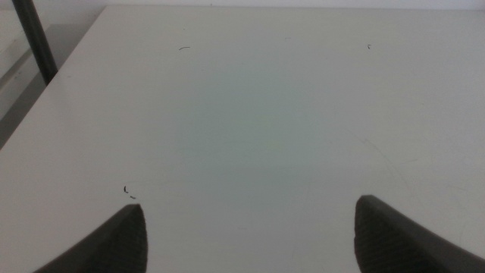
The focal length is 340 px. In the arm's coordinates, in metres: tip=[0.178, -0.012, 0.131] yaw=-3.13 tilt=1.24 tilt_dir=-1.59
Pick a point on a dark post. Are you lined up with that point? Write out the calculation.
Dark post: pixel (34, 42)
Going straight down, the gripper lands: below the picture
Gap right in the picture ≈ -0.219 m
Gap up in the picture ≈ 0.277 m
Picture right, in the arm's axes = (cos(yaw), sin(yaw)) = (cos(-3.13), sin(-3.13)) = (-1.000, -0.012)
Picture up, in the arm's axes = (-sin(yaw), cos(yaw)) = (0.012, -1.000)
Move = gap right * picture right + gap up * picture up = -0.219 * (-1.000, -0.012) + 0.277 * (0.012, -1.000) = (0.222, -0.274) m
Goal = tip + move = (0.178, -0.012) + (0.222, -0.274) = (0.400, -0.286) m
Length of the move = sqrt(0.222^2 + (-0.274)^2) = 0.353 m
Lined up (within 0.02 m)? 0.353 >= 0.02, so no
